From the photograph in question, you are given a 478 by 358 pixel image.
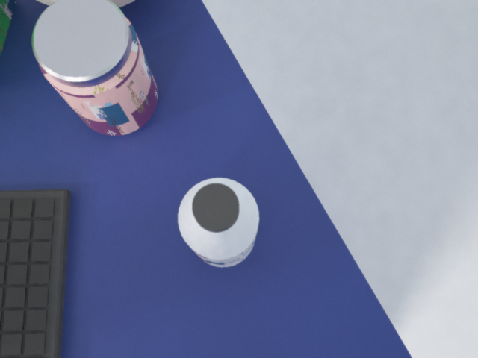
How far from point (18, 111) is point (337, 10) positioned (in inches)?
37.34

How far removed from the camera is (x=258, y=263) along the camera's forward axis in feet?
1.47

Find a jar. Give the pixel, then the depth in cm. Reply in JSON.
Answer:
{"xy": [95, 64], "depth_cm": 36.3}

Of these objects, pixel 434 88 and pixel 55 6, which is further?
pixel 434 88

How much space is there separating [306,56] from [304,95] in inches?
4.01

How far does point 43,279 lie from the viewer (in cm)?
42.9

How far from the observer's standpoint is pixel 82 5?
0.37 metres

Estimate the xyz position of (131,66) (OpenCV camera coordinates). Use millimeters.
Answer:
(-82, -85, 383)

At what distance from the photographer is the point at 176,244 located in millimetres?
453

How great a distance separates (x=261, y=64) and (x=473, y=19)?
1.741 ft

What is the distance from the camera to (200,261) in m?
0.45

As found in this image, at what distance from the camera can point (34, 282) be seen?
429 millimetres

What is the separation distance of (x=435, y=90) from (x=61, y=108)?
3.135 feet

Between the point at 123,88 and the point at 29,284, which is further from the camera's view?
the point at 29,284

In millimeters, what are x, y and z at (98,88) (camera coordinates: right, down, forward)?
(-104, -68, 377)

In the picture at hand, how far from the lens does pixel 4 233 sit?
1.439 ft

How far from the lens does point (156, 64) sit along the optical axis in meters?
0.49

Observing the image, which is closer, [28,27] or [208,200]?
[208,200]
